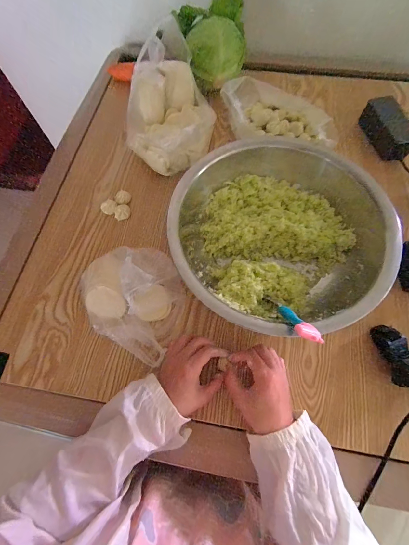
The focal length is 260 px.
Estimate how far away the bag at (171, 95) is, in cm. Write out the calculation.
Endpoints: (146, 39), (195, 161)
Physical size ≈ 26.3 cm
Size in pixels = √((195 − 146)² + (161 − 39)²) = 131 px
Depth = focal length × physical size ÷ size in pixels = 260 × 26.3 ÷ 131 = 52.2 cm
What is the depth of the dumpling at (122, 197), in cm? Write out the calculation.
Endpoints: (114, 197), (131, 197)
Physical size ≈ 3.5 cm
Size in pixels = 131 − 114 = 17 px
Depth = focal length × physical size ÷ size in pixels = 260 × 3.5 ÷ 17 = 53.5 cm
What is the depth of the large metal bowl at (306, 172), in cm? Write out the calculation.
Endpoints: (166, 236), (403, 236)
Physical size ≈ 39.6 cm
Size in pixels = 403 − 166 = 237 px
Depth = focal length × physical size ÷ size in pixels = 260 × 39.6 ÷ 237 = 43.4 cm
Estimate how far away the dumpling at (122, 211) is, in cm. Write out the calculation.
Endpoints: (122, 204), (122, 220)
Physical size ≈ 3.2 cm
Size in pixels = 220 − 204 = 16 px
Depth = focal length × physical size ÷ size in pixels = 260 × 3.2 ÷ 16 = 52.0 cm
